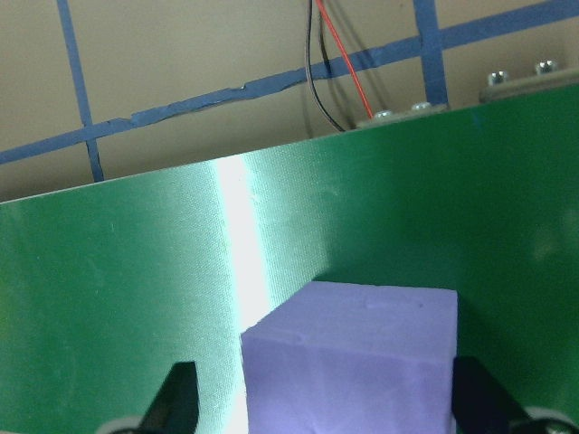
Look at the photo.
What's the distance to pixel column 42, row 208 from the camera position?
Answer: approx. 23.3 cm
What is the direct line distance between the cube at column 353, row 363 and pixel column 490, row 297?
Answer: approx. 6.1 cm
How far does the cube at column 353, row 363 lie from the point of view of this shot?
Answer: approx. 12.1 cm
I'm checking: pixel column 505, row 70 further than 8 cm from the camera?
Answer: yes
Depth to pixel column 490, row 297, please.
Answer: approx. 14.9 cm
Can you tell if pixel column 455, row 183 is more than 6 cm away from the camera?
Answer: yes
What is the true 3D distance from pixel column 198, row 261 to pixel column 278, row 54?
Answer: approx. 12.4 cm
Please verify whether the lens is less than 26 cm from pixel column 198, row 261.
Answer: yes
